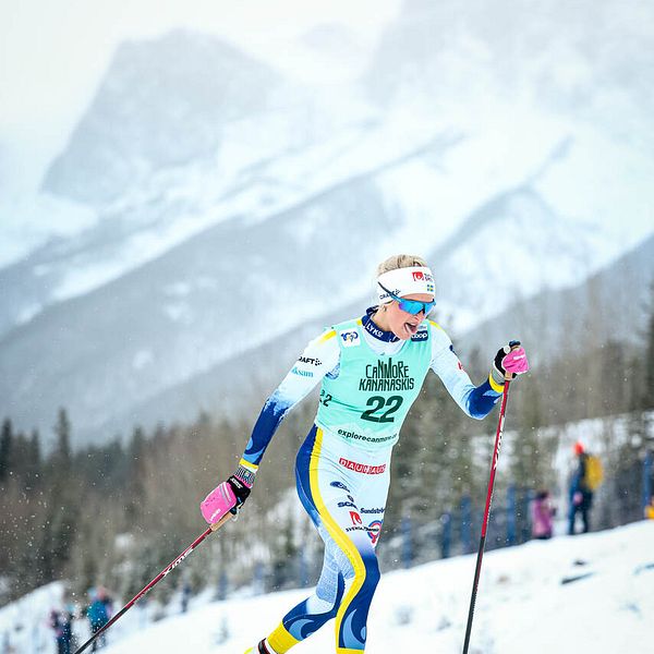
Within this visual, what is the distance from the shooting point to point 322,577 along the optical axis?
5.48 m

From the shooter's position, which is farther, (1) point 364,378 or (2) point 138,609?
(2) point 138,609

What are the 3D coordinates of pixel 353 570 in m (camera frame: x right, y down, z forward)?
(0.17, 1.55, 5.12)

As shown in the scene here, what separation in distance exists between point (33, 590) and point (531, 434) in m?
24.5

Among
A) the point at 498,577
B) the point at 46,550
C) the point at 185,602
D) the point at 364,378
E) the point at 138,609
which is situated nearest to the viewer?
the point at 364,378

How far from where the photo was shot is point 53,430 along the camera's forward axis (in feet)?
226

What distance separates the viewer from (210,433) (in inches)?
2120

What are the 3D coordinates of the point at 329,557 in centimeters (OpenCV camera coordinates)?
(2, 155, 543)

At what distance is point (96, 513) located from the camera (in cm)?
4828

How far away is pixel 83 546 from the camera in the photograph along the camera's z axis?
40750 mm

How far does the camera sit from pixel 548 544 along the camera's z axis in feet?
32.2

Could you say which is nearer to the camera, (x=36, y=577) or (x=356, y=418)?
(x=356, y=418)

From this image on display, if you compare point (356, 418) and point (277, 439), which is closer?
point (356, 418)

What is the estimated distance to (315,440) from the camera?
18.4 ft

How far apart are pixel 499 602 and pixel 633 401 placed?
31754mm

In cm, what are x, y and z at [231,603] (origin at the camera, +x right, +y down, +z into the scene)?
(-116, 337, 985)

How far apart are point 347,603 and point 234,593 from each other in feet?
106

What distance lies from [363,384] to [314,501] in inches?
33.3

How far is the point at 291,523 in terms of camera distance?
30.9m

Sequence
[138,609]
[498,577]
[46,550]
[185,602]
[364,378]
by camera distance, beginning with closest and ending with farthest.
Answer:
[364,378], [498,577], [185,602], [138,609], [46,550]

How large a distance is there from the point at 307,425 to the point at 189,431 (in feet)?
74.8

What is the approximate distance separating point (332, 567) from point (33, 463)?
60630mm

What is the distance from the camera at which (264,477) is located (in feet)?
133
